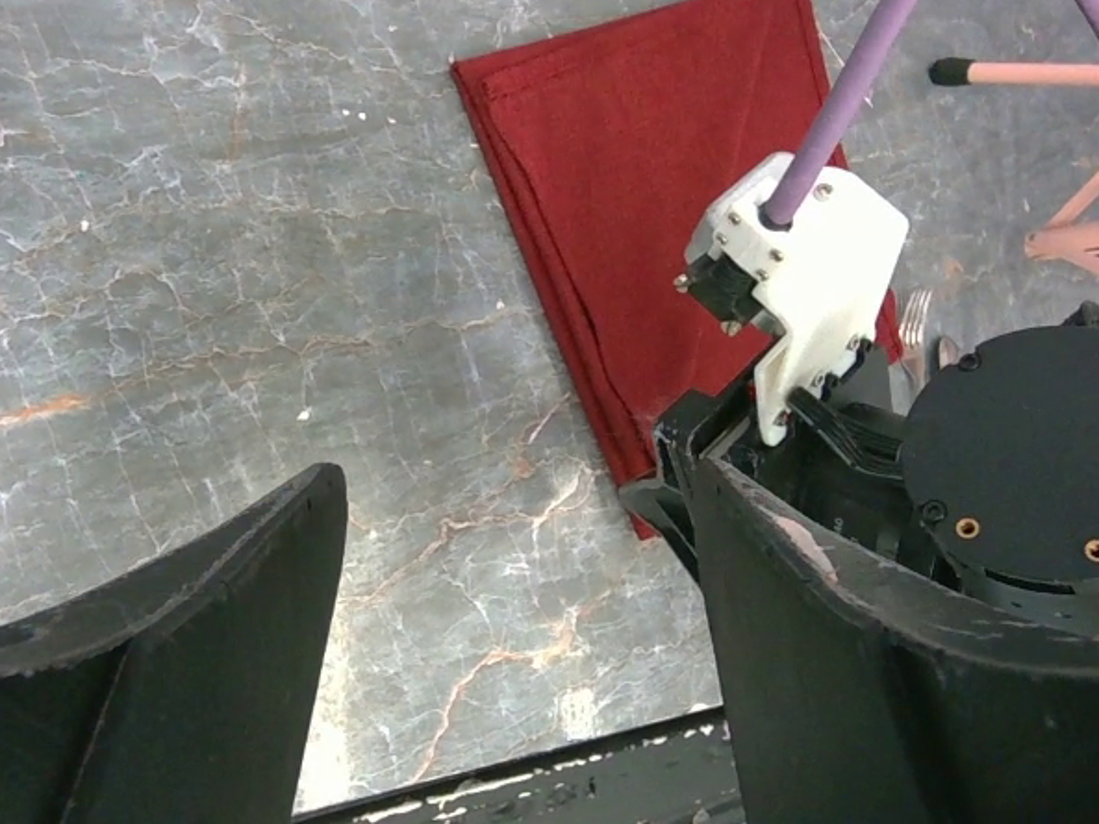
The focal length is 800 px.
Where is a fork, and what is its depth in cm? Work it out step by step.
Pixel: (914, 315)
Opposite edges: (912, 380), (916, 289)
Size in pixels = √((916 - 912)² + (380 - 289)²) = 91 px
Actual size ≈ 6.3 cm
Distance = focal length · actual size / size in pixels = 800 · 6.3 / 91 = 55.4 cm
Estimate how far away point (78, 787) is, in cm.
6.1
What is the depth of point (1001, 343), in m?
0.17
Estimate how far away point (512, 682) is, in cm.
37.2
